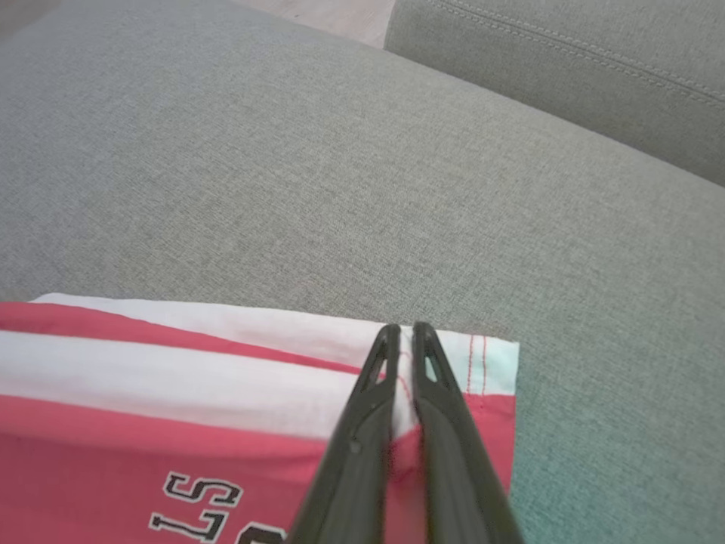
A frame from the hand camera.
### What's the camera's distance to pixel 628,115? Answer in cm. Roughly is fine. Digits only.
30

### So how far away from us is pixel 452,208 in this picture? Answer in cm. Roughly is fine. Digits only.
19

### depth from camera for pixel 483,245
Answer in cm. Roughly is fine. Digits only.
18

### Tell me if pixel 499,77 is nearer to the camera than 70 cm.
yes

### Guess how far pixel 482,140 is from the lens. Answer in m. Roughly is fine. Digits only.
0.21

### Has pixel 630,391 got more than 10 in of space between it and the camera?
no

